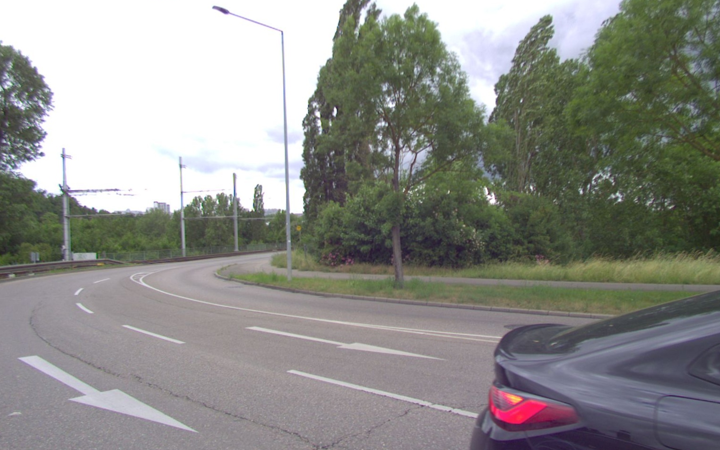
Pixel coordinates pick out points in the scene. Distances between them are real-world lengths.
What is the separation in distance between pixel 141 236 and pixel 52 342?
67.6m

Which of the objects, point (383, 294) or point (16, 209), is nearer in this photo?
point (383, 294)

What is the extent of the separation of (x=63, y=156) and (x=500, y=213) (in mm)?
42603

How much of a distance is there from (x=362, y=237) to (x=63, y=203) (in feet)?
119

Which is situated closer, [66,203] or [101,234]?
[66,203]

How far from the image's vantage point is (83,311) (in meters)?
13.5

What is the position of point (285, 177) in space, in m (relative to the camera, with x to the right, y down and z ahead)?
(-3.33, -2.08, 21.55)

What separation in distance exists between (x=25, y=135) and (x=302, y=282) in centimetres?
5063

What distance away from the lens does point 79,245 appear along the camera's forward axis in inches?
2172

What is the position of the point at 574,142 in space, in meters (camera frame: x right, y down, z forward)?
(17.84, -6.64, 38.98)

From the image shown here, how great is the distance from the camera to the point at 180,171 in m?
63.1

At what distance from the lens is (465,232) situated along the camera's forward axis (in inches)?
948

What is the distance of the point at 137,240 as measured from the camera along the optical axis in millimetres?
63753

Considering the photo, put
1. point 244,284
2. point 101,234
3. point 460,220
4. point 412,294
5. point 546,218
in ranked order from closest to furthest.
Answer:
1. point 412,294
2. point 244,284
3. point 460,220
4. point 546,218
5. point 101,234

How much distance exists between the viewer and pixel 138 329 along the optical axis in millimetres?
10116

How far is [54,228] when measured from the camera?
217 feet

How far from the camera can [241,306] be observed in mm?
14594

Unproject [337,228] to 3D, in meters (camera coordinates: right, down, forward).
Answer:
(-1.31, 0.22, 28.02)

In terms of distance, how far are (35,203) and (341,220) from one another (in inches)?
1762

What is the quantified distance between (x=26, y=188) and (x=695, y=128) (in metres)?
63.2

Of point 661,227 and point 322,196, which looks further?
point 322,196

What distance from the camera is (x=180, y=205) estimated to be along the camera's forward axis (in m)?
62.8

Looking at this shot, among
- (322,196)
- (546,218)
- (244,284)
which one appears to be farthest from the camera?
(322,196)
